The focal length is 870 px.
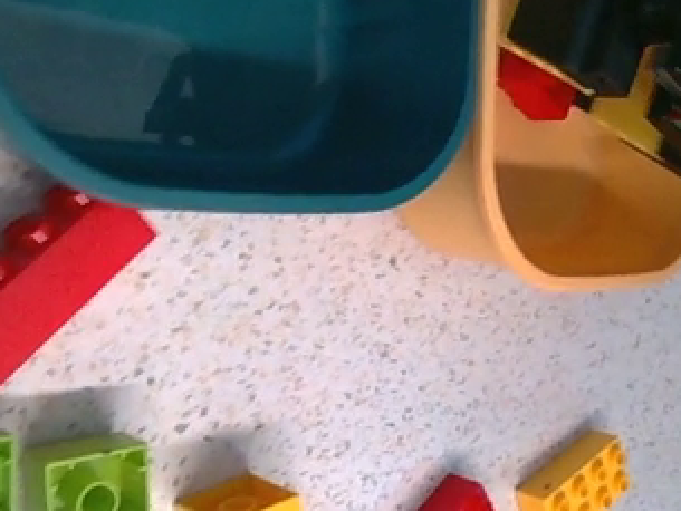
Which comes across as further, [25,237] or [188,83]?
[188,83]

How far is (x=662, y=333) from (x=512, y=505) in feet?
0.492

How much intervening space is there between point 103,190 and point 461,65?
0.425 ft

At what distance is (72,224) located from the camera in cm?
24.3

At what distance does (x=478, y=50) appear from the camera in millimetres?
284

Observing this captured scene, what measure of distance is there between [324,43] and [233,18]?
3.8 cm

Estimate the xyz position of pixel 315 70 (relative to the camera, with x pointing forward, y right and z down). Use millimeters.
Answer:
(324, -8, -68)

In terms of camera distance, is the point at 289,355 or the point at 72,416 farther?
the point at 289,355

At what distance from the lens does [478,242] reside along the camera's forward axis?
1.033ft

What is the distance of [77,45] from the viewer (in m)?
0.270

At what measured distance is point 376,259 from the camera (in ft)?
1.156

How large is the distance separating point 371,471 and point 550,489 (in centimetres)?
10.5

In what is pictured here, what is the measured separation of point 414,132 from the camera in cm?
29.3

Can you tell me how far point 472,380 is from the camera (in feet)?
1.286

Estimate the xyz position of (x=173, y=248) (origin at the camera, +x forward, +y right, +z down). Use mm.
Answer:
(296, -55, -2)

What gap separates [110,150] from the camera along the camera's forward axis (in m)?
0.276

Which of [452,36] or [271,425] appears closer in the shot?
[452,36]

